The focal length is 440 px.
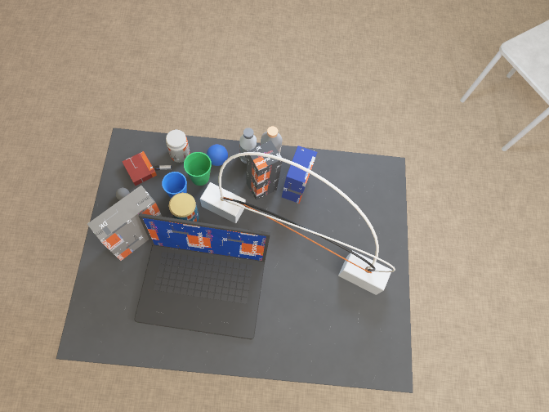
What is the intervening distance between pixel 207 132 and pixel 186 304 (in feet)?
4.778

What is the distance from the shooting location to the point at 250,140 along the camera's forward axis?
1.269m

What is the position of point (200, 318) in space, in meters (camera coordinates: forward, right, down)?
(1.190, -0.204, 0.307)

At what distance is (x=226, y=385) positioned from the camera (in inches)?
78.87

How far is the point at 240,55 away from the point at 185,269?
5.989 ft

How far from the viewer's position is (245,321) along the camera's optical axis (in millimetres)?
1196

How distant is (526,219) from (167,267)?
2058 mm

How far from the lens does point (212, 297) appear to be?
47.73 inches

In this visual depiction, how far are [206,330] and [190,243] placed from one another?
24.0 centimetres

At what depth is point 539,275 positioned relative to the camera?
7.581 ft

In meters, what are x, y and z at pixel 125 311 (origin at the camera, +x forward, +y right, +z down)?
(1.193, -0.412, 0.291)

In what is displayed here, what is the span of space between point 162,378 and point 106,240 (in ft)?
3.794

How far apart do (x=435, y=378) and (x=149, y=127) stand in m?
1.969

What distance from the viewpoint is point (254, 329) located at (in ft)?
3.907

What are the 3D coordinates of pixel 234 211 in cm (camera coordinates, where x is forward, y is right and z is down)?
(125.1, -11.5, 1.5)

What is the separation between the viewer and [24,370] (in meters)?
1.960

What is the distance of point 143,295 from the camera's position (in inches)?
47.26

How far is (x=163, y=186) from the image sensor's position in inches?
48.70
